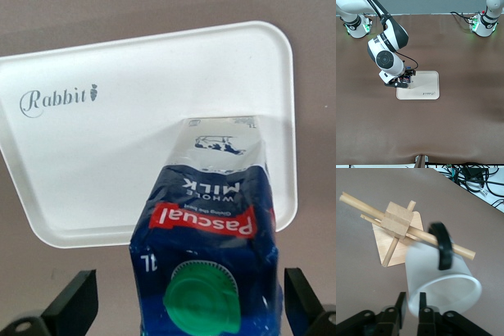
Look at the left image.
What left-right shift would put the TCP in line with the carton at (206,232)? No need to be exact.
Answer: 8 millimeters right
